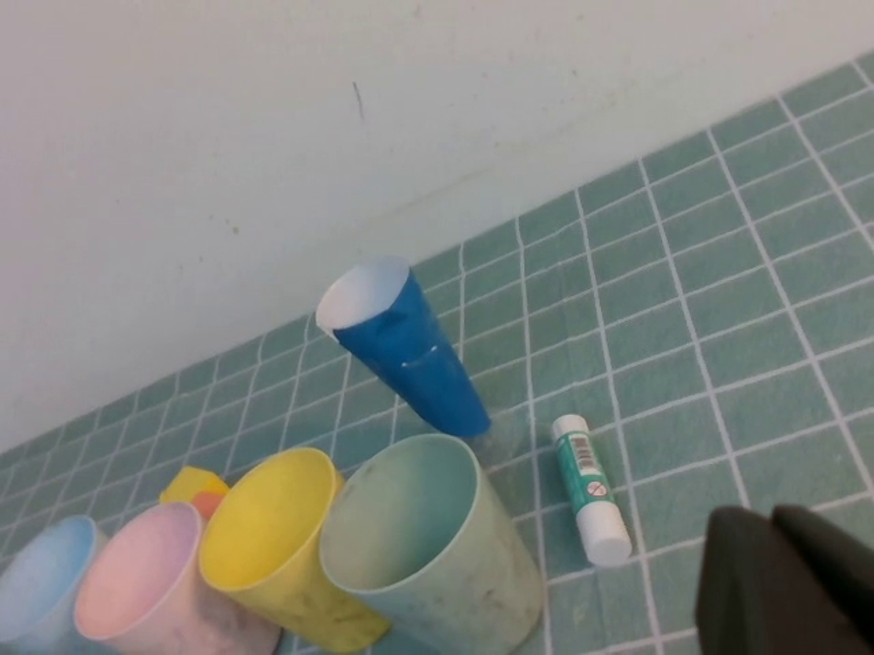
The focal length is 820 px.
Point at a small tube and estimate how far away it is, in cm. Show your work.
Pixel: (602, 528)
Endpoints: (569, 497), (608, 484)
Span in the image = √((608 - 569)² + (497 - 484)²) = 41 px
Actual span ≈ 1.8 cm
Depth = focal length × actual span / span in the image = 820 × 1.8 / 41 = 36.0 cm
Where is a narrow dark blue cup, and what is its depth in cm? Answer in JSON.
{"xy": [374, 310], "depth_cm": 40.9}
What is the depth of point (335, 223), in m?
0.630
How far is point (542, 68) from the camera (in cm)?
54.9
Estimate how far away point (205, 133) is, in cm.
58.6
